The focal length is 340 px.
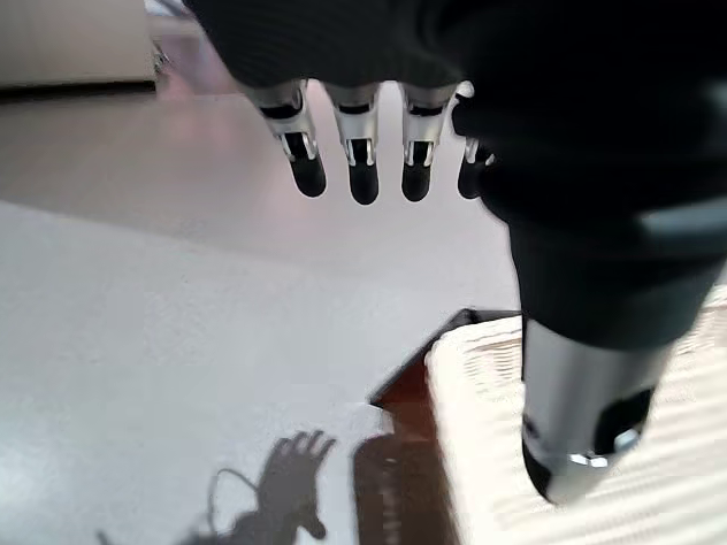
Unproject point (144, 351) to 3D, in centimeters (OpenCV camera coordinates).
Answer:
(-38.3, 13.8, 61.1)

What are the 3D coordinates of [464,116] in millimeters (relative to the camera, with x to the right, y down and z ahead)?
(18, -27, 60)

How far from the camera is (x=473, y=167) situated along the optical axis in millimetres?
130

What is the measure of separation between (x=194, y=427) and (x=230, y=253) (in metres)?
0.387

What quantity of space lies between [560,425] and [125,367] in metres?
0.682

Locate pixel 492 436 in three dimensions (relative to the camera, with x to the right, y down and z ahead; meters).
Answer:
(0.096, 0.122, 0.251)

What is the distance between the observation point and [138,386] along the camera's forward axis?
570 mm

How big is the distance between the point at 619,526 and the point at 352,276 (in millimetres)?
660

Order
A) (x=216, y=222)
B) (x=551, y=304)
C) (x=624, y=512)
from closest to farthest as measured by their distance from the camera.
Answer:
(x=551, y=304)
(x=624, y=512)
(x=216, y=222)

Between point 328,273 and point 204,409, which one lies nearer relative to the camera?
point 204,409

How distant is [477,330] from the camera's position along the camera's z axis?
0.236m

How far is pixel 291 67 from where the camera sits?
76 millimetres

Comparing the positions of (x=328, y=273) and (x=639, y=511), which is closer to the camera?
(x=639, y=511)

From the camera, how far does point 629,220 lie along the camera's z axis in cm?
4.1

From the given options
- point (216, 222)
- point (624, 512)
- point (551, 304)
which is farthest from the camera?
point (216, 222)

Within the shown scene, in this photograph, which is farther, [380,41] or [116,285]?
[116,285]

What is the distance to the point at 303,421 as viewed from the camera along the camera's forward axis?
582mm

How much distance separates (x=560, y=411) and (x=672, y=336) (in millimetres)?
37

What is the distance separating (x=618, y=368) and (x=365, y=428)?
600 millimetres

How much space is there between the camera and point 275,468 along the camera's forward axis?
1.737 ft

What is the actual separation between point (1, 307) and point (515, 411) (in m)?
0.836

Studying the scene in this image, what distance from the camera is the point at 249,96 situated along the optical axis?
10.2cm

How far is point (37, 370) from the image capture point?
1.822 ft
